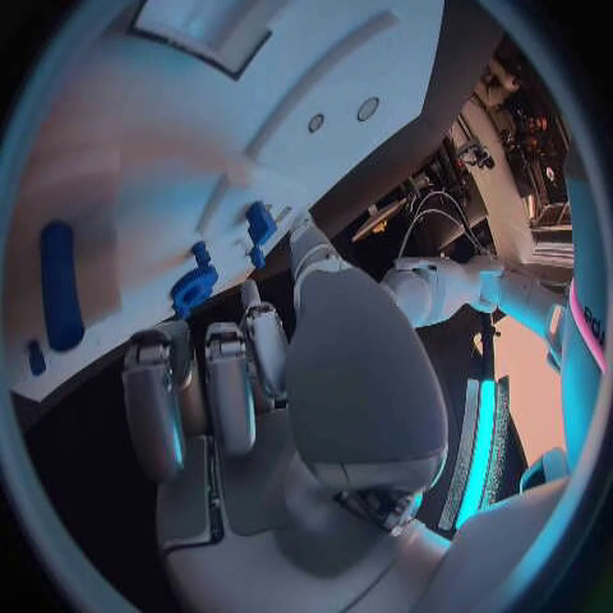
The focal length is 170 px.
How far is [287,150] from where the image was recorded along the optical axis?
104 mm

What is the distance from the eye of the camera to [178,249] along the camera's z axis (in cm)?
12.2

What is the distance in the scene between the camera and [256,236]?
13.9cm

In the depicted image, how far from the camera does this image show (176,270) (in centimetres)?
14.4

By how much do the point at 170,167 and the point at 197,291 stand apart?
14.5 cm

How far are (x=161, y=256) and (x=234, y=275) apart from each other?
175 mm

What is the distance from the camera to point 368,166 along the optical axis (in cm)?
22.3

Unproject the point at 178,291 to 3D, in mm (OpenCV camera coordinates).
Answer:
(-140, -13, 165)

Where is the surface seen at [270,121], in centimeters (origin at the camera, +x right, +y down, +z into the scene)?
(-1.9, -8.7, 7.8)

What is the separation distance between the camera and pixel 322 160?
0.464ft

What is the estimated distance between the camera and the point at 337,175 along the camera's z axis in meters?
0.19

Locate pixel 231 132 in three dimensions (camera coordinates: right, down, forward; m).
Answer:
(-0.038, -0.075, 0.070)

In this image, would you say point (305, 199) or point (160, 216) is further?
point (305, 199)

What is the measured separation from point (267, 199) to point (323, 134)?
6.8 centimetres

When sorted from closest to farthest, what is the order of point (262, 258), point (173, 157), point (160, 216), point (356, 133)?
point (173, 157), point (160, 216), point (356, 133), point (262, 258)

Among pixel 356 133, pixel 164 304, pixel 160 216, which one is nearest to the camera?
pixel 160 216

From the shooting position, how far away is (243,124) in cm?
7.0

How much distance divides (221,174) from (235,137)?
25 millimetres

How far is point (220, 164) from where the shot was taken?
3.34 inches

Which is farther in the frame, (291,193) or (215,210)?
(291,193)

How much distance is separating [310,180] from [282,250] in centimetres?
21.9

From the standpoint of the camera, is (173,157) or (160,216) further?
(160,216)

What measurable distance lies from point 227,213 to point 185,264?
0.224 ft
